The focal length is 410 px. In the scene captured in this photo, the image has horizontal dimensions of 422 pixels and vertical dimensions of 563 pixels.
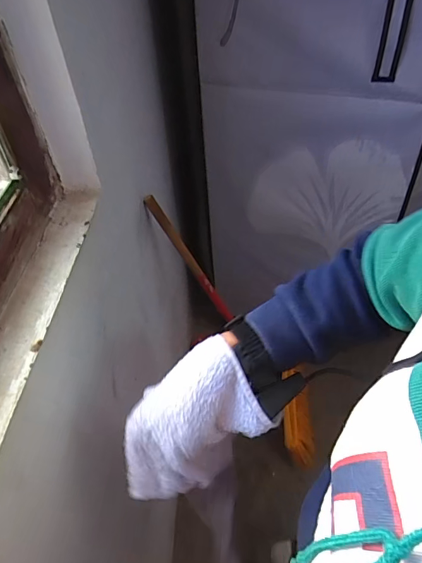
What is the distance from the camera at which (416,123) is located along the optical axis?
83.5 cm

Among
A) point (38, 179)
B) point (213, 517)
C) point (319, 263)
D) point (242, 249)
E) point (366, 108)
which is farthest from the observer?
point (242, 249)

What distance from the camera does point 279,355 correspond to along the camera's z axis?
1.270 feet

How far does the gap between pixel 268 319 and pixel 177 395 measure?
110 millimetres

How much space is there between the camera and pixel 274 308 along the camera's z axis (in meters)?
0.392

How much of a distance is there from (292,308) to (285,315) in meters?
0.010

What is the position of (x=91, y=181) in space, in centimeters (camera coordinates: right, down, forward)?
(-15.9, -13.4, 54.5)

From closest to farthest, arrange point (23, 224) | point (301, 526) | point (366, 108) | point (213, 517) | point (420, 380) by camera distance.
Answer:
point (420, 380)
point (301, 526)
point (23, 224)
point (213, 517)
point (366, 108)

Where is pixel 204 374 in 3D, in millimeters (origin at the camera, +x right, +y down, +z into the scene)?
(-5, 84, 366)

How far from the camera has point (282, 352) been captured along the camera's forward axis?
38.6 centimetres

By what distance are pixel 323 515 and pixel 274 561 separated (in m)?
0.907

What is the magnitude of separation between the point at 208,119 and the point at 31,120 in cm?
59.4

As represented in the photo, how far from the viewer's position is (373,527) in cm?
21.1

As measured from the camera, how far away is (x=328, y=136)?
0.919 m

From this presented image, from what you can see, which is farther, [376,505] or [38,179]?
[38,179]

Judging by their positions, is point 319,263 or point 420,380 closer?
point 420,380

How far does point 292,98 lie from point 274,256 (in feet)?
1.634

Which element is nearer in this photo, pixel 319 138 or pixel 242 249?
pixel 319 138

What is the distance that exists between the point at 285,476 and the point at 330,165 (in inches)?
34.69

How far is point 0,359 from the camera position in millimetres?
366

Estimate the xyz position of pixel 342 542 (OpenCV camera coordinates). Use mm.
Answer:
(72, 143, 223)

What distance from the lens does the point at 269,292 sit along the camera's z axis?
1401 millimetres

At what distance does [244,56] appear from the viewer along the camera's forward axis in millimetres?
950
